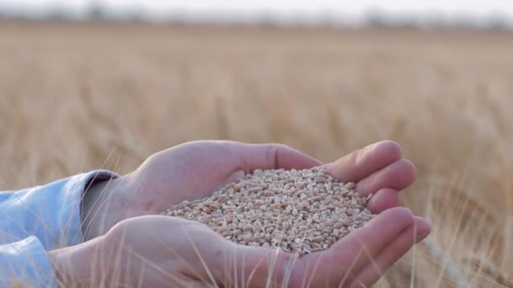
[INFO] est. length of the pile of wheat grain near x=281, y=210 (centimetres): 11.5
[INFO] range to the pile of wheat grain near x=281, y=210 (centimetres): 63.3
